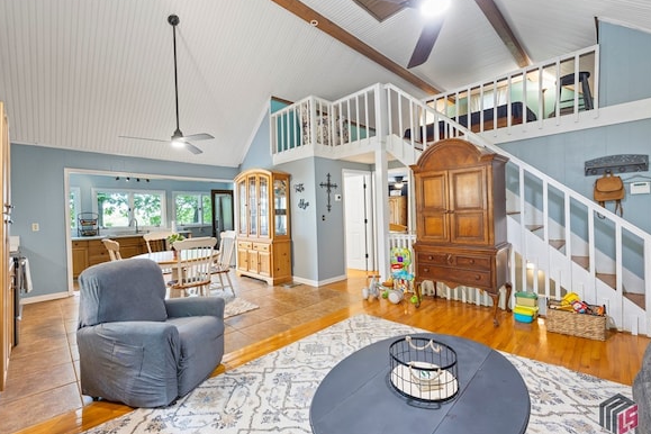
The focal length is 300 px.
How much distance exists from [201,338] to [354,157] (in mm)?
4062

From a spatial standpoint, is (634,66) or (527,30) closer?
(634,66)

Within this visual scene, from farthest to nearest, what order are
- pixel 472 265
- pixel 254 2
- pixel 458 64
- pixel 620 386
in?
pixel 458 64 > pixel 254 2 > pixel 472 265 > pixel 620 386

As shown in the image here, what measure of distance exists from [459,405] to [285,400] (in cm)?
123

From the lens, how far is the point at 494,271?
312cm

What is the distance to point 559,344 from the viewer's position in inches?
104

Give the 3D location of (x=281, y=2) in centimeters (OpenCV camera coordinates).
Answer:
(-62, -305, 432)

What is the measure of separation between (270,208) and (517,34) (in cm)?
497

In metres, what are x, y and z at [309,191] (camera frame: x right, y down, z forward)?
(-0.27, -0.44, 5.23)

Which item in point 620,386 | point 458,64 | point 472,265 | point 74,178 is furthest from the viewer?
point 74,178

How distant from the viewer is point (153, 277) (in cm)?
249

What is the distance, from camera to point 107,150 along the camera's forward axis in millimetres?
5453

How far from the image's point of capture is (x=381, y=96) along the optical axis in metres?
4.58

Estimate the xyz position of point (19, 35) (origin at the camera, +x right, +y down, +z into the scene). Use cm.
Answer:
(-363, -215, 366)

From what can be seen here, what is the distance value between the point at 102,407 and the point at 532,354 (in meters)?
3.31

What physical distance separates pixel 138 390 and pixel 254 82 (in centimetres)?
502

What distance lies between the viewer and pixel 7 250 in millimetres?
2487

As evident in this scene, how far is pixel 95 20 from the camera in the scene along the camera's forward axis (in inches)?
150

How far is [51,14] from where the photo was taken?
3.60 meters

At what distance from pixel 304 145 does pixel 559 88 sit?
3.72 meters

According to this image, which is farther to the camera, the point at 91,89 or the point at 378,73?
the point at 378,73

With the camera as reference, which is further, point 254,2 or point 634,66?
point 254,2

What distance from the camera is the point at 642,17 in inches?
118
